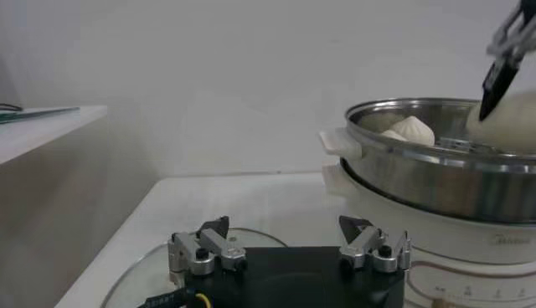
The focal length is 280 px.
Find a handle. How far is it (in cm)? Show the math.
Pixel: (341, 146)
Edge pixels: (322, 143), (360, 143)
Apparent size = 360 - 322 = 38 px
Actual size ~ 4.9 cm
Distance from the camera = focal length * actual size / apparent size = 280 * 4.9 / 38 = 36.1 cm
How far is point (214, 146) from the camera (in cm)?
70.9
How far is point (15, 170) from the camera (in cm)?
72.5
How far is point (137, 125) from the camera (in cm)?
68.7
